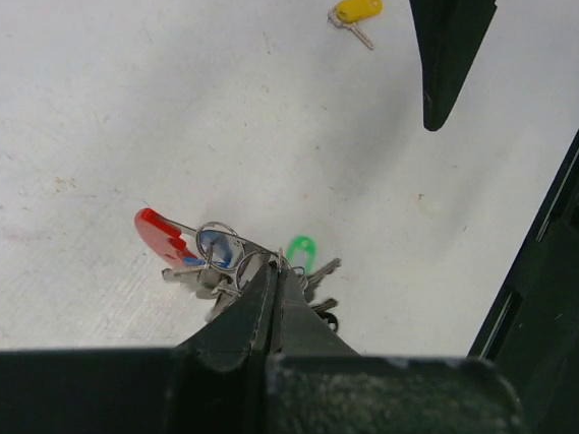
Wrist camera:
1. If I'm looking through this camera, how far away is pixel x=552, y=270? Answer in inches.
14.5 inches
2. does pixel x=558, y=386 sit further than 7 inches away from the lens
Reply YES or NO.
YES
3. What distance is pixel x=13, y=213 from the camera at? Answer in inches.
11.4 inches
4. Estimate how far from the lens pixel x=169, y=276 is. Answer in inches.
11.9 inches
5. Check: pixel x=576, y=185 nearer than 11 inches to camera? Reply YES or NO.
NO
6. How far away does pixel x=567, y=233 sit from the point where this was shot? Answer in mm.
379 millimeters
